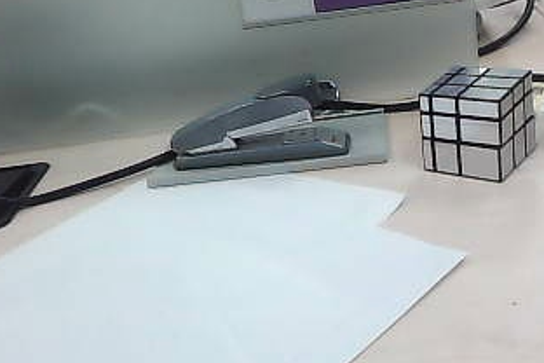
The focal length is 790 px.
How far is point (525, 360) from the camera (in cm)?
36.1
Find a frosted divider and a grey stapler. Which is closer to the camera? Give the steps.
Frosted divider: at (68, 47), depth ≈ 67.6 cm
Grey stapler: at (271, 126), depth ≈ 59.3 cm
Depths: 59.3 < 67.6
Closer: grey stapler
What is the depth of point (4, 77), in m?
0.692
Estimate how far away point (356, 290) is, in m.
0.431
